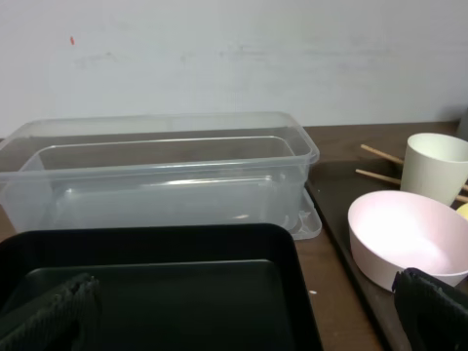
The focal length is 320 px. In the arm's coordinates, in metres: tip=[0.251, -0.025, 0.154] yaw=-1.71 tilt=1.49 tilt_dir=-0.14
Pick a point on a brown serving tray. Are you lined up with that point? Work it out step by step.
Brown serving tray: pixel (336, 185)
Spot straight below the gripper: below the image
Offset right in the image ≈ 0.135 m
Offset up in the image ≈ 0.312 m
Image right, in the arm's axes = (cos(yaw), sin(yaw)) = (cos(-1.71), sin(-1.71)) = (-0.139, -0.990)
Image up, in the arm's axes = (-sin(yaw), cos(yaw)) = (0.990, -0.139)
Move = offset right × image right + offset up × image up = 0.135 × (-0.139, -0.990) + 0.312 × (0.990, -0.139) = (0.290, -0.177) m
Goal = tip + move = (0.251, -0.025) + (0.290, -0.177) = (0.541, -0.202) m
Length of the move = √(0.290² + (-0.177)²) = 0.340 m
Lined up (within 0.02 m)? 0.340 ≥ 0.02, so no
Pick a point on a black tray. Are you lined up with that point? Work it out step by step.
Black tray: pixel (205, 292)
Spot straight below the gripper: below the image
Offset right in the image ≈ -0.030 m
Offset up in the image ≈ 0.131 m
Image right, in the arm's axes = (cos(yaw), sin(yaw)) = (cos(-1.71), sin(-1.71)) = (-0.139, -0.990)
Image up, in the arm's axes = (-sin(yaw), cos(yaw)) = (0.990, -0.139)
Move = offset right × image right + offset up × image up = -0.030 × (-0.139, -0.990) + 0.131 × (0.990, -0.139) = (0.134, 0.011) m
Goal = tip + move = (0.251, -0.025) + (0.134, 0.011) = (0.385, -0.014) m
Length of the move = √(0.134² + 0.011²) = 0.134 m
Lined up (within 0.02 m)? 0.134 ≥ 0.02, so no
